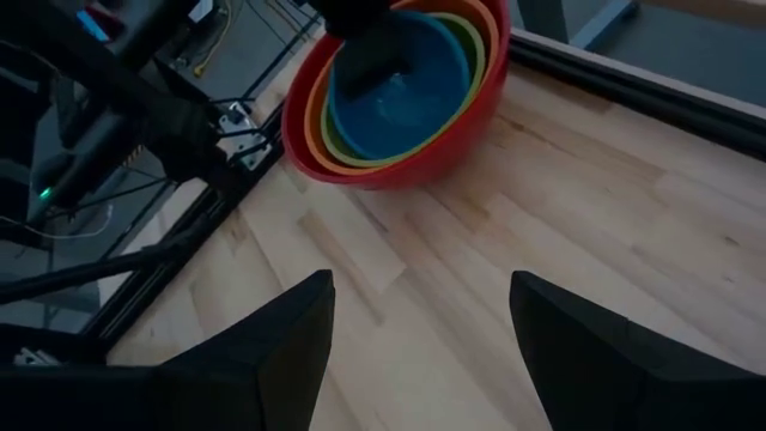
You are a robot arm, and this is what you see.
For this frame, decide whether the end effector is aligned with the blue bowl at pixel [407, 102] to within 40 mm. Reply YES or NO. YES
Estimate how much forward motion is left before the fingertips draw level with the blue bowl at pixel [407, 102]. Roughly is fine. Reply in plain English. The along-axis distance from the fingertips to the blue bowl at pixel [407, 102] works out to 15 in.
